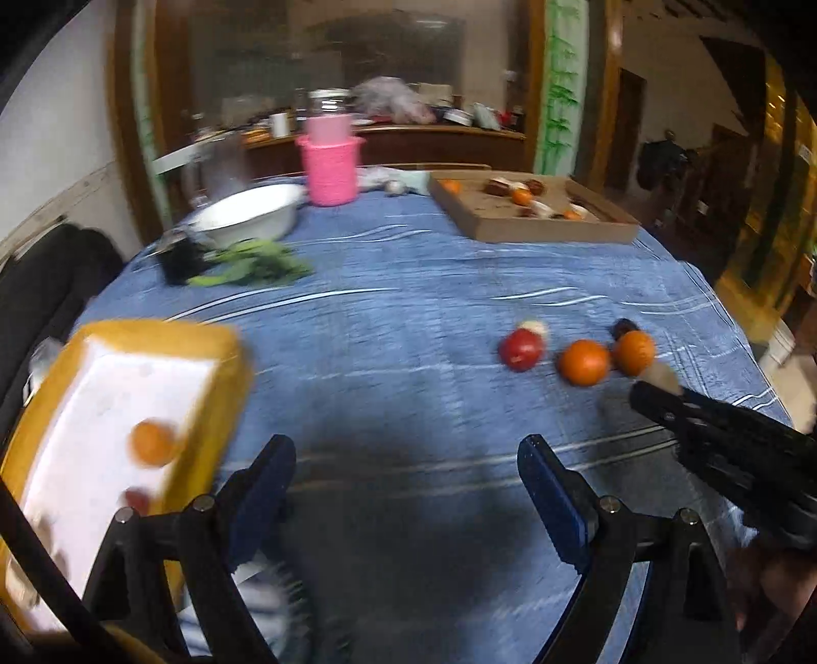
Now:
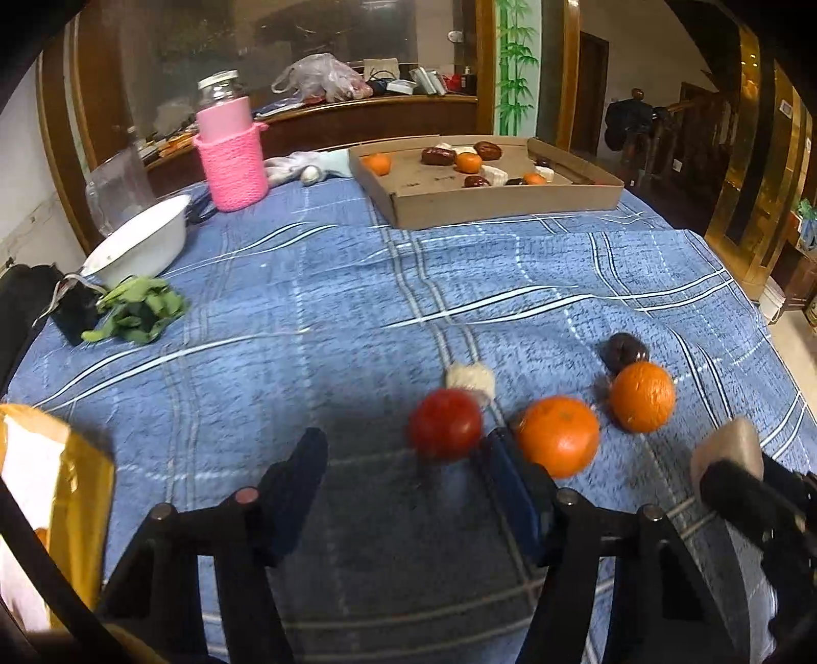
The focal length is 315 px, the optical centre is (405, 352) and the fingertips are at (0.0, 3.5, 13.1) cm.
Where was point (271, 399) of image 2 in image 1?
[411, 328]
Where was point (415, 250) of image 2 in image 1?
[492, 255]
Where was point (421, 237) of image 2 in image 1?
[491, 247]
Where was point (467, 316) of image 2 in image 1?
[527, 300]
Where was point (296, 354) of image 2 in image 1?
[426, 303]
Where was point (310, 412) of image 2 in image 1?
[439, 338]
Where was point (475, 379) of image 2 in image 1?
[537, 327]
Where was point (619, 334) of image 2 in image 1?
[622, 319]
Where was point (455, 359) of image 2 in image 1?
[524, 318]
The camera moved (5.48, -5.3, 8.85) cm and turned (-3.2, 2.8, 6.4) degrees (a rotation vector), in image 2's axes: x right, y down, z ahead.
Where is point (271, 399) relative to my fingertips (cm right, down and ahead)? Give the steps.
Same point in image 1: (411, 328)
Lens distortion: too large to triangulate
Depth by eye ≈ 14.5 cm
Right of the camera ≈ -6.6 cm
Down from the camera ≈ 2.3 cm
From the fingertips = (right, down, depth) − fingertips = (-6.6, 2.3, 14.5) − (0.0, 3.5, 13.1) = (-6.6, -1.2, 1.4) cm
Is that point where the fingertips would close? no
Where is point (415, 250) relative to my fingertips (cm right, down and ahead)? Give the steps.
Same point in image 1: (492, 255)
Lens distortion: too large to triangulate
Depth by eye ≈ 21.2 cm
Right of the camera ≈ 0.7 cm
Down from the camera ≈ -7.1 cm
From the fingertips = (right, down, depth) − fingertips = (0.7, -7.1, 21.2) − (0.0, 3.5, 13.1) = (0.7, -10.6, 8.1) cm
Is that point where the fingertips would close? no
